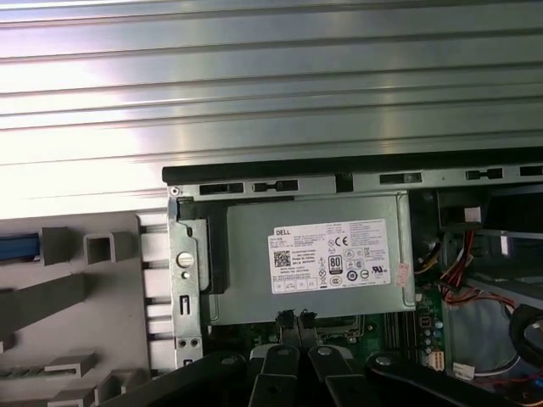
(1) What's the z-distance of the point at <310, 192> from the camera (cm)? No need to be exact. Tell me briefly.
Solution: The z-distance from the camera to the point at <310, 192> is 21 cm.
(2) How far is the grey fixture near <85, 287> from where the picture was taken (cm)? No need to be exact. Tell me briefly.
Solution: Looking through the camera, the grey fixture near <85, 287> is about 36 cm away.
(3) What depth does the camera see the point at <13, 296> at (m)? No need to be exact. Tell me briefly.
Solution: The depth of the point at <13, 296> is 0.26 m.
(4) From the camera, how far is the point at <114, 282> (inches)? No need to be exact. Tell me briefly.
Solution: The distance from the camera to the point at <114, 282> is 14 in.
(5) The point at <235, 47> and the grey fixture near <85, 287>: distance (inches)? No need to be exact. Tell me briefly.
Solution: Straight-line distance, the point at <235, 47> to the grey fixture near <85, 287>: 12 in.
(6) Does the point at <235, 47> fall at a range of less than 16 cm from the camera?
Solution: No.
